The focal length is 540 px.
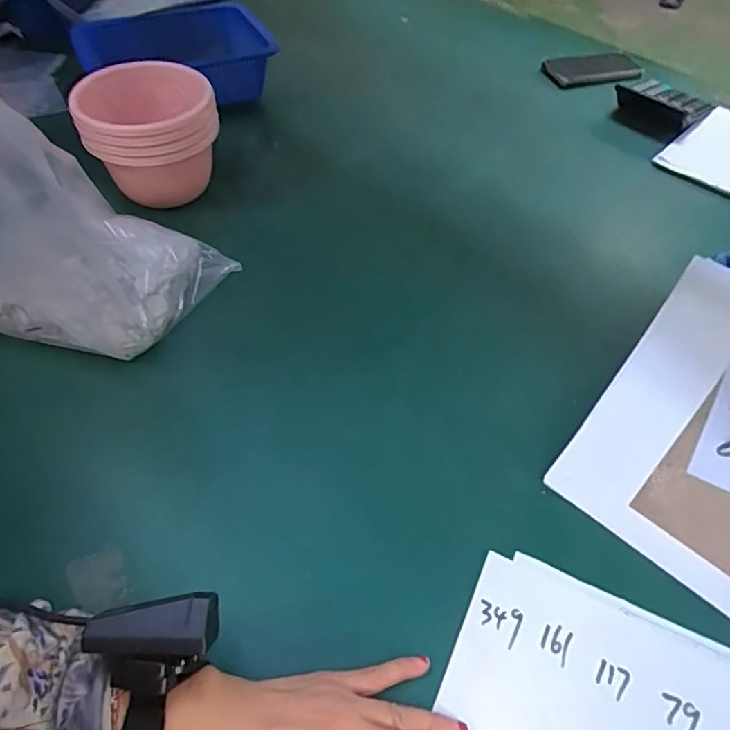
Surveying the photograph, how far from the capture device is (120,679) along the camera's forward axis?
29.7 centimetres

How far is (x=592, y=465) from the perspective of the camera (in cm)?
45.1

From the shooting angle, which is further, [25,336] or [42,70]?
[42,70]

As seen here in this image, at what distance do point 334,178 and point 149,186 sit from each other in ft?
0.730

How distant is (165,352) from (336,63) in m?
0.531

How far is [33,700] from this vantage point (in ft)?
0.938

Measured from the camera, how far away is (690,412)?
443 mm

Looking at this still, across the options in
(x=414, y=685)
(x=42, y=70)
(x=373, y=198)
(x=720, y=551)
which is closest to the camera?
(x=414, y=685)

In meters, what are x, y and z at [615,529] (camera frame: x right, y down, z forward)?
(0.203, 0.133, 0.438)

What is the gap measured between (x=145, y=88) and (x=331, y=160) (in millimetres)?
229

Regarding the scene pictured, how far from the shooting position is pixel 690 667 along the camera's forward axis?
0.376m

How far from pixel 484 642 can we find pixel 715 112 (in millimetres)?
872

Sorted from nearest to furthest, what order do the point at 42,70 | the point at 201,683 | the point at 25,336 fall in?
the point at 201,683
the point at 25,336
the point at 42,70

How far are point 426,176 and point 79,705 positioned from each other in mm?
616

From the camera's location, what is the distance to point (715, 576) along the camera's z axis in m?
0.414

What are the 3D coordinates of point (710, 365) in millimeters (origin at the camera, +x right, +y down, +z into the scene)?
(291, 0, 455)

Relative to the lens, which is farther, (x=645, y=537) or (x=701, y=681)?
(x=645, y=537)

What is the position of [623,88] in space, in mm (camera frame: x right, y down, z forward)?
(407, -436, 846)

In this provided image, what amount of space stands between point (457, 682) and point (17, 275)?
17.25 inches

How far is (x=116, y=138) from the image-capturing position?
21.69 inches

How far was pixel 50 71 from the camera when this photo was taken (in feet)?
2.552

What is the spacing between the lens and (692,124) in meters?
0.803
